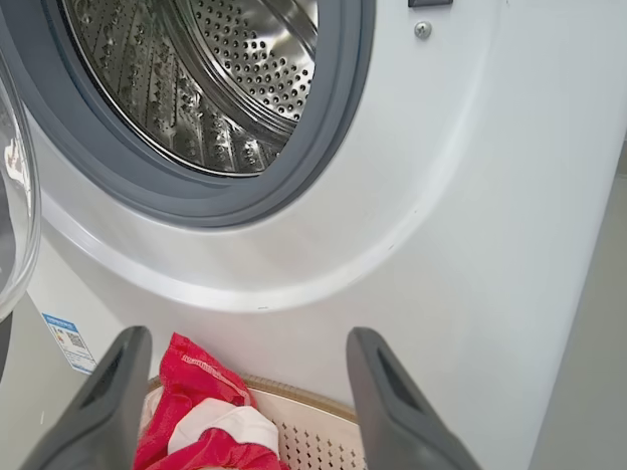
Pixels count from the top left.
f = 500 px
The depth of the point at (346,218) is 39.3 cm.
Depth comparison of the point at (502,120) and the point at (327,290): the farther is the point at (327,290).
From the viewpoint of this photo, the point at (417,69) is 32.0 cm away.
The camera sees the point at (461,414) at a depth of 42.9 cm.
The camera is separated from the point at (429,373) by 41.7 cm.
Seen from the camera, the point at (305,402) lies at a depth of 48.6 cm.
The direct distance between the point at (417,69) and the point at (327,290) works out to 17.9 cm.
